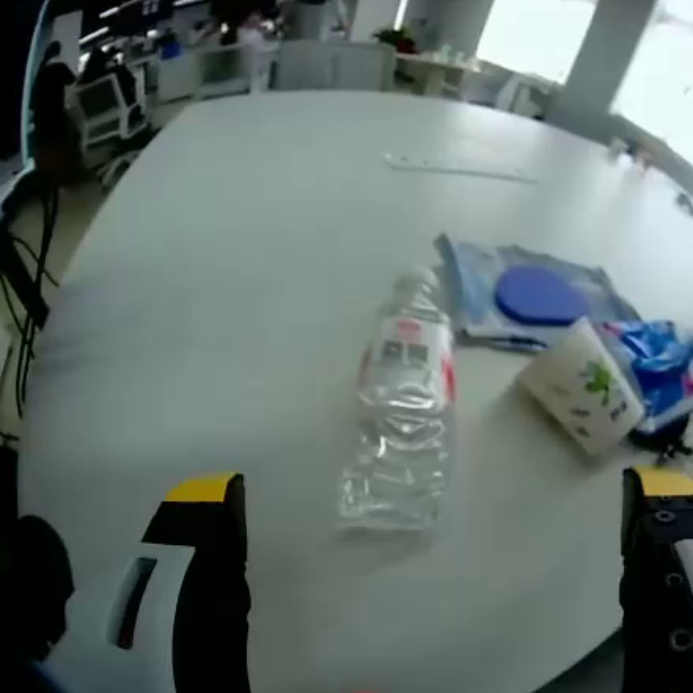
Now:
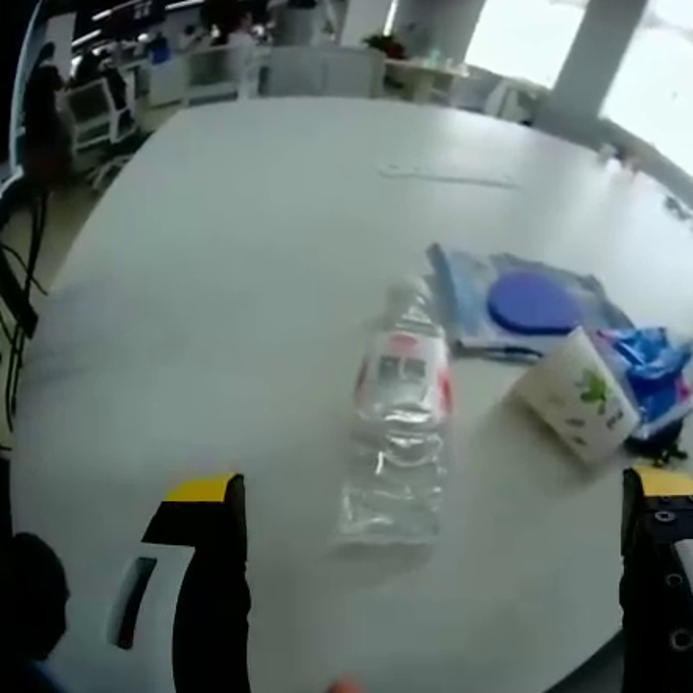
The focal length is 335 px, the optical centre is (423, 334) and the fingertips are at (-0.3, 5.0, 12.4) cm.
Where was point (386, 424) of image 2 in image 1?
[389, 409]
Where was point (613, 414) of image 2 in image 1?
[617, 405]
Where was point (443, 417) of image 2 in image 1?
[446, 403]
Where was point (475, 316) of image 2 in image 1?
[481, 306]
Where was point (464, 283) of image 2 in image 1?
[471, 274]
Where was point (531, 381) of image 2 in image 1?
[536, 370]
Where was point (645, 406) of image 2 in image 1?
[650, 399]
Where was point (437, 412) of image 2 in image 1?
[440, 398]
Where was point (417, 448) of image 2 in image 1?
[419, 433]
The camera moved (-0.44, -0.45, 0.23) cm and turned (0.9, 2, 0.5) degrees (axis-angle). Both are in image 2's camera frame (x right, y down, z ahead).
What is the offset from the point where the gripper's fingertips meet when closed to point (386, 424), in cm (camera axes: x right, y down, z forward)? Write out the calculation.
Same point in image 1: (389, 409)
Lens distortion: small
Without the rotation = (389, 409) rotated by (-0.9, -2, -0.5) degrees = (378, 415)
Shift in y = 415 - 424 = -9 px, too small to triangulate
Depth ≈ 16.2 cm
Right of the camera = (x - centre x) · depth / focal length = (386 - 423) · 16.2 / 335 = -1.8 cm
Down from the camera = (y - centre y) · depth / focal length = (424 - 334) · 16.2 / 335 = 4.4 cm
From the fingertips = (right, down, depth) - fingertips = (-1.8, 4.4, 16.2) - (-0.3, 5.0, 12.4) = (-1.5, -0.6, 3.8) cm
Is that point where the fingertips would close? no
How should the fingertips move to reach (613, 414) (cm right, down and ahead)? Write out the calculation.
Same point in image 1: (617, 405)
Lens distortion: large, but it mostly cancels out here
Without the rotation = (617, 405) rotated by (-0.9, -2, -0.5) degrees = (603, 407)
Shift in x = 603 - 613 = -10 px
Pixels from centre = 603 - 423 = 180 px
Depth = (focal length · move right - pixels from centre · move ahead) / shift = (335 · (-0.44) - 180 · 0.23) / (-10) = (-147.4 - 41.4) / (-10) = -188.8 / (-10) = 18.9 cm
Right of the camera ≈ 12.5 cm
Down from the camera ≈ 5.2 cm
From the fingertips = (right, down, depth) - fingertips = (12.5, 5.2, 18.9) - (-0.3, 5.0, 12.4) = (12.8, 0.2, 6.5) cm
Is that point where the fingertips would close? no
